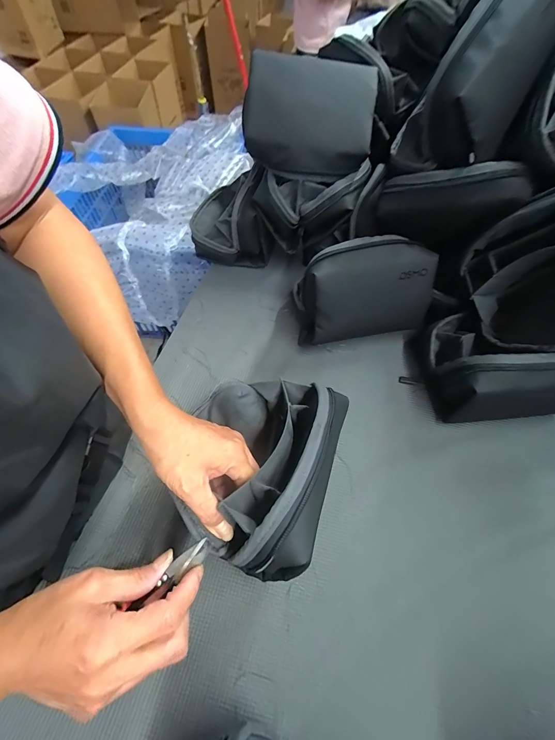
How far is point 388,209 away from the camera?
401 mm

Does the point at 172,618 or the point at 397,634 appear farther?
the point at 397,634

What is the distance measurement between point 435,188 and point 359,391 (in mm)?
255

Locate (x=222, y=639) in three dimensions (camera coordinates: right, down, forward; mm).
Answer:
(-49, 244, 283)

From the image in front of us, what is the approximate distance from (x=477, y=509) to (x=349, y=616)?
177mm

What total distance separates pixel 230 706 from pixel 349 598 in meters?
0.13

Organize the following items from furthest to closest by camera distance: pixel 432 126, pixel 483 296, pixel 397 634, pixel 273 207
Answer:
1. pixel 273 207
2. pixel 483 296
3. pixel 432 126
4. pixel 397 634

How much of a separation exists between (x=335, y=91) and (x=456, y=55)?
147mm

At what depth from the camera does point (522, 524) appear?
0.34 m

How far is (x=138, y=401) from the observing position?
0.24 m

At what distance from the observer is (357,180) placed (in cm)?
42.8

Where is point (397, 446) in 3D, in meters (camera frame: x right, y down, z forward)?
(0.147, 0.094, 0.384)

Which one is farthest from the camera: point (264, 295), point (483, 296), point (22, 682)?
point (264, 295)

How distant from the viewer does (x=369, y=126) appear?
1.274ft

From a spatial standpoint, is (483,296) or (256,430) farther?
(483,296)

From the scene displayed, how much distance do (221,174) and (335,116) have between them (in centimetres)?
97.9

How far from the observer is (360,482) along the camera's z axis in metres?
0.36

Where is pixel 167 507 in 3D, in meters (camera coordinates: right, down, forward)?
(-0.121, 0.151, 0.344)

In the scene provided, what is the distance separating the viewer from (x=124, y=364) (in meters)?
0.24

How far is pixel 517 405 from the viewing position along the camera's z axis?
356mm

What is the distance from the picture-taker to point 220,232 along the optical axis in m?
0.50

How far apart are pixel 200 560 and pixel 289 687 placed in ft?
0.48

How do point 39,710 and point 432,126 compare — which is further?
point 432,126
